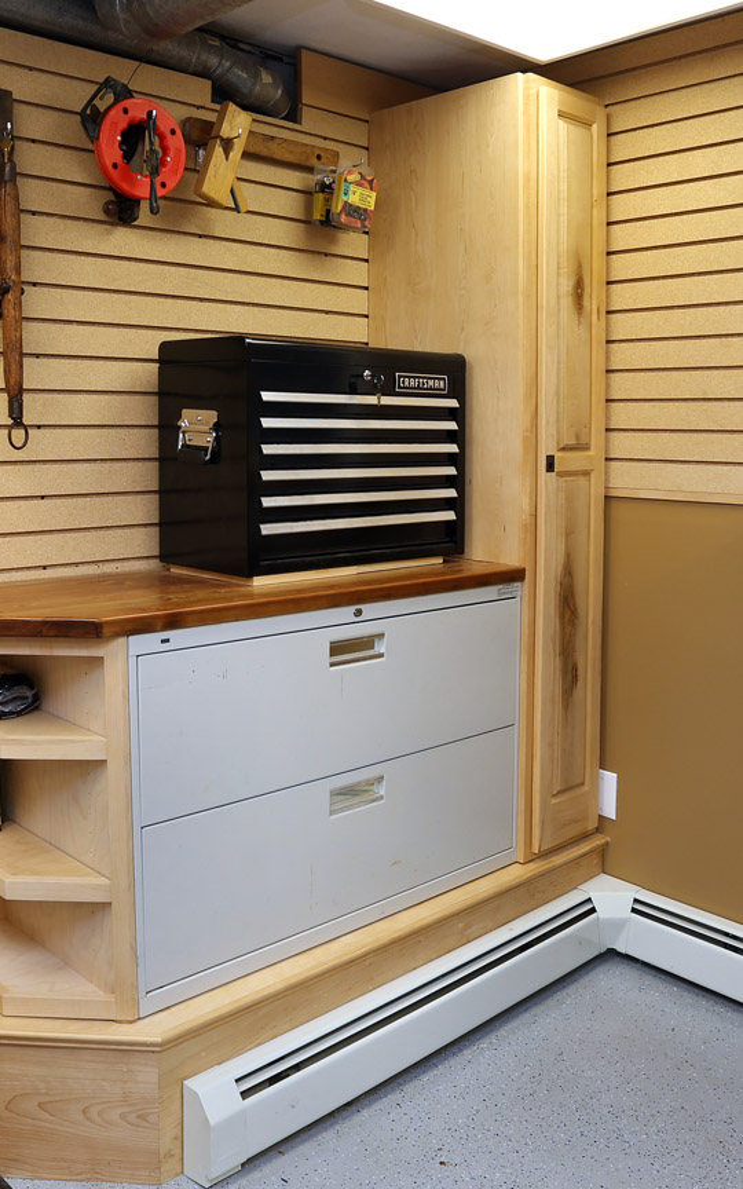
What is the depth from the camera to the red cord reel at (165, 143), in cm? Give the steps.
Opposite edges: (139, 98), (140, 202)
True size across the line of sight ≈ 25.0 cm
Apparent size = √((140 - 139)² + (202 - 98)²) = 104 px
Focal length ≈ 1080 px
Distance = focal length · true size / apparent size = 1080 · 25.0 / 104 = 259.6 cm
